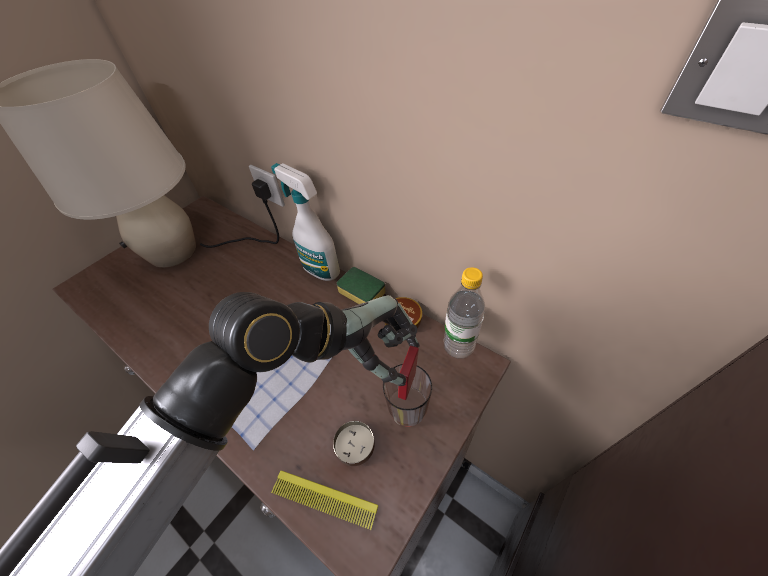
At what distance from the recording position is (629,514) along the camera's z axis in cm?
45.4

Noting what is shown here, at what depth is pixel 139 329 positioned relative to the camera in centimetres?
79.9

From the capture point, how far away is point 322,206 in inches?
30.21

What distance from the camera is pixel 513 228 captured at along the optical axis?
0.51 m

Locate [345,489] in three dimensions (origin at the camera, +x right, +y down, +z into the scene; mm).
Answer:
(-61, 320, 575)

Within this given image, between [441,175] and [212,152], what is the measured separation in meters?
0.67

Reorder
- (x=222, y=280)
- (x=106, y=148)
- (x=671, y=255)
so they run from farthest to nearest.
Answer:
1. (x=222, y=280)
2. (x=106, y=148)
3. (x=671, y=255)

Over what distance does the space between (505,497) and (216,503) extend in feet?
3.38

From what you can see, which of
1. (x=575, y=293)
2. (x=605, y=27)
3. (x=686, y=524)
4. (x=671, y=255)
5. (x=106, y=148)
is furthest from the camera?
(x=106, y=148)

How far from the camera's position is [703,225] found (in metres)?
0.36

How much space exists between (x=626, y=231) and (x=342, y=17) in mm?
431

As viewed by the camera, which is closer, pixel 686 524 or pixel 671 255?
pixel 686 524

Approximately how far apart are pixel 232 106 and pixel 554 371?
80.6 centimetres

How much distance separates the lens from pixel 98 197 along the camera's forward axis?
26.65 inches

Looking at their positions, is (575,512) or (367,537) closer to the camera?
(367,537)

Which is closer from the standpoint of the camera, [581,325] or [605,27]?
[605,27]

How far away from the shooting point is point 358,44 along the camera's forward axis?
0.47 meters

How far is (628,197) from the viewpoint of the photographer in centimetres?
38.9

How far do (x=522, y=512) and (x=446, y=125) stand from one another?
1.19 metres

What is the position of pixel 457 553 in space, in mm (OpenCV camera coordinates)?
(238, 860, 1171)

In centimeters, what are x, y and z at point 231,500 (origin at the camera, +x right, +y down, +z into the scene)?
(-55.1, 76.7, 130.6)

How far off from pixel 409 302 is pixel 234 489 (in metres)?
1.08

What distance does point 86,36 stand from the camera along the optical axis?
2.608ft
